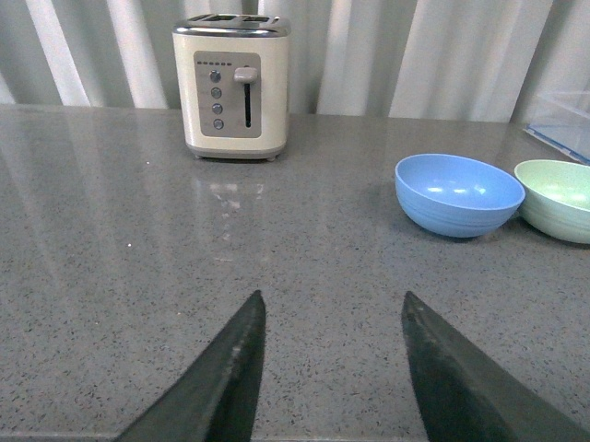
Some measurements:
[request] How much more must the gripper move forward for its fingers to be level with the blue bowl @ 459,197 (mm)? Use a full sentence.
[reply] Moving straight along its axis, the tool tip reaches the level of the blue bowl @ 459,197 after 320 millimeters.
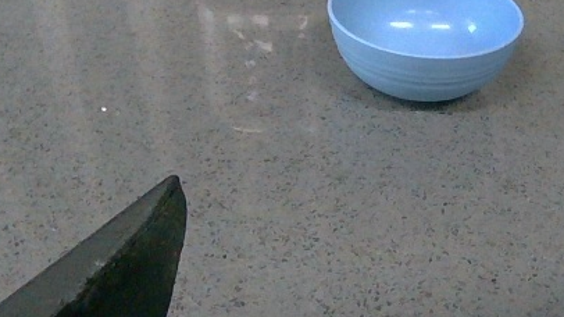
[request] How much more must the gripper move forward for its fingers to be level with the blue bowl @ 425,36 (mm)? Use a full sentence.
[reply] Moving straight along its axis, the tool tip reaches the level of the blue bowl @ 425,36 after 327 millimeters.
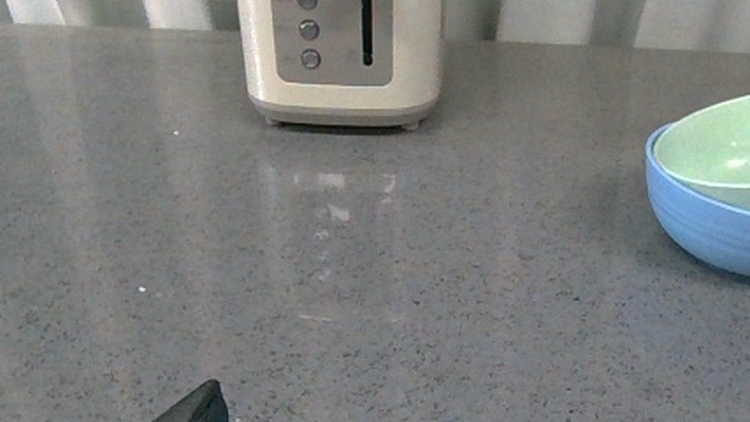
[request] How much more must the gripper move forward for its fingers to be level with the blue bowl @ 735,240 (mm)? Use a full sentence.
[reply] Moving straight along its axis, the tool tip reaches the level of the blue bowl @ 735,240 after 241 millimeters.
